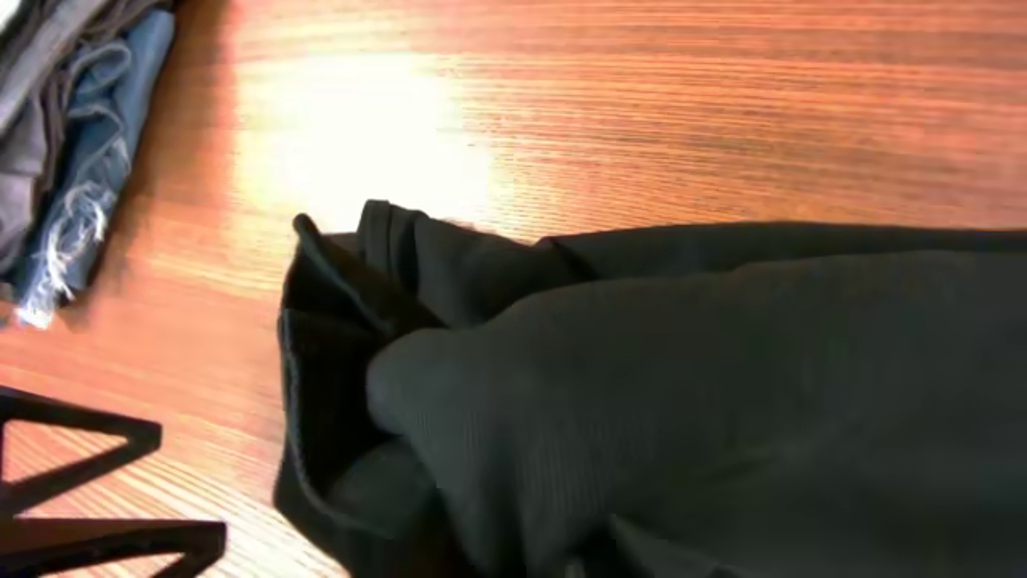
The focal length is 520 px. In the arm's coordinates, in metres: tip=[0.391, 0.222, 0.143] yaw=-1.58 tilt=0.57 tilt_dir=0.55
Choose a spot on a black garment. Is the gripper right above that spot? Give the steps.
Black garment: at (711, 400)
Going straight down, the gripper lands at: (580, 413)
Error right in the picture ≈ 0.038 m
Error up in the picture ≈ 0.002 m
Picture right, in the arm's axes = (cos(yaw), sin(yaw)) = (cos(-1.58), sin(-1.58)) = (-0.009, -1.000)
Picture up, in the arm's axes = (-sin(yaw), cos(yaw)) = (1.000, -0.009)
Move = error right × picture right + error up × picture up = 0.038 × (-0.009, -1.000) + 0.002 × (1.000, -0.009) = (0.002, -0.038) m
Target = tip + move = (0.391, 0.222) + (0.002, -0.038) = (0.393, 0.184) m
Length of the move = √(0.002² + (-0.038)²) = 0.038 m
Lined up (within 0.02 m)? 0.038 ≥ 0.02, so no
